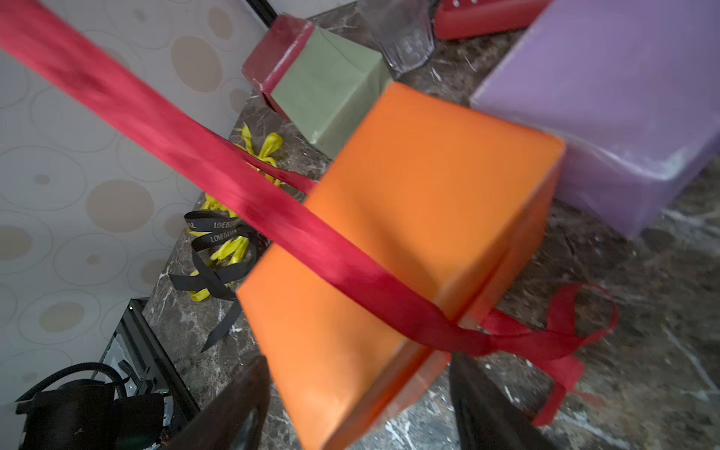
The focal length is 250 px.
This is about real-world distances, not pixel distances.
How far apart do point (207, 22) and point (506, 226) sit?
756 mm

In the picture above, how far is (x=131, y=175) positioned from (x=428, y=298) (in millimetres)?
668

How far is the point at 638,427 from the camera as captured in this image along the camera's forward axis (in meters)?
0.157

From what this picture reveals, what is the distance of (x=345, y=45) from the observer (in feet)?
1.134

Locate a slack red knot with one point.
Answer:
(506,338)

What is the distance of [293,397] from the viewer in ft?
0.421

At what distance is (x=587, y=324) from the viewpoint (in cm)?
18.4

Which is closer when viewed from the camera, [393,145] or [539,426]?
[393,145]

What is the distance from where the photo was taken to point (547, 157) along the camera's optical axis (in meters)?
0.107

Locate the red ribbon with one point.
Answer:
(249,195)

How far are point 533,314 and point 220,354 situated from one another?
0.397 metres

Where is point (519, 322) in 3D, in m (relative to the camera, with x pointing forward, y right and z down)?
(0.204, 0.131, 0.075)

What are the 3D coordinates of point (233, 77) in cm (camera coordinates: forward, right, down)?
(64.5, -31.8, -34.8)

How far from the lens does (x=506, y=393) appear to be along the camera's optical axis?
19.4cm

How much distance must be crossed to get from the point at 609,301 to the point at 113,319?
0.825 m

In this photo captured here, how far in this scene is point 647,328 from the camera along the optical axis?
169 millimetres

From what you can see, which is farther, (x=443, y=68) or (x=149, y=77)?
(x=149, y=77)

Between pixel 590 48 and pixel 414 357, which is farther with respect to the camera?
pixel 590 48

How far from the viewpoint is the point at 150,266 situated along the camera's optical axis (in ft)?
1.924
